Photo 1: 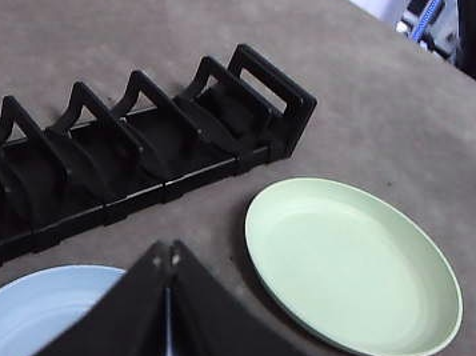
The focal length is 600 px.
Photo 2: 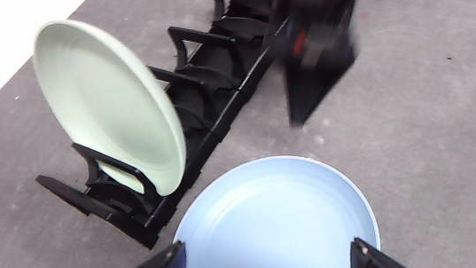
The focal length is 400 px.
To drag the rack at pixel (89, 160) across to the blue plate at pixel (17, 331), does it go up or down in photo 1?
down

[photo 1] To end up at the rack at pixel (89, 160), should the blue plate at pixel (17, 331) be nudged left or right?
right

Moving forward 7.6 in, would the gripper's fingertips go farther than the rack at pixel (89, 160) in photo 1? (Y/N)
N

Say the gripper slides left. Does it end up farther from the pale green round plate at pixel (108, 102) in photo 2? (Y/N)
N

